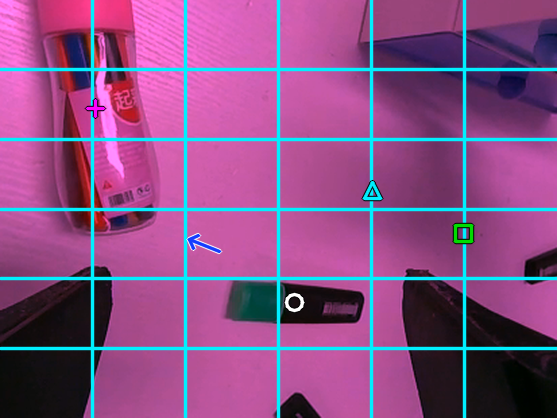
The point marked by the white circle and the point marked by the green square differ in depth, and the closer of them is the point marked by the white circle.
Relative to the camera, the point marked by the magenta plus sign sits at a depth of 241 millimeters.
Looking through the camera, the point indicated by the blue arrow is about 319 millimeters away.
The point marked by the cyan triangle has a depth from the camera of 386 millimeters.
